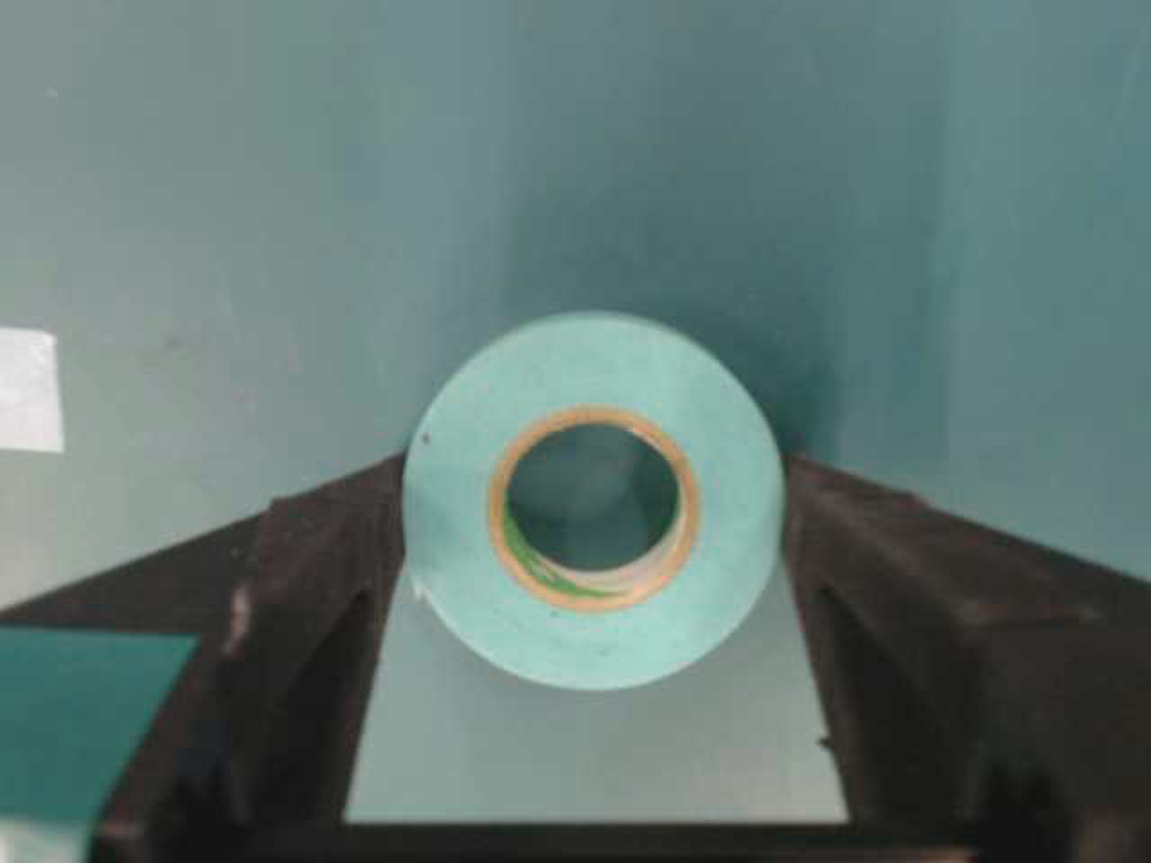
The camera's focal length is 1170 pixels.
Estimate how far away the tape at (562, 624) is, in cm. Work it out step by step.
Actual size: about 5.3 cm
Opposite edges: (459, 637), (726, 370)
Size in pixels = sqrt((726 - 459)^2 + (637 - 370)^2) = 378 px
Distance = focal length * actual size / size in pixels = 1170 * 5.3 / 378 = 16.4 cm
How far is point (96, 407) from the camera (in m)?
0.17
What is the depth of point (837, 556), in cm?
13.3
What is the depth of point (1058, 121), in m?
0.16
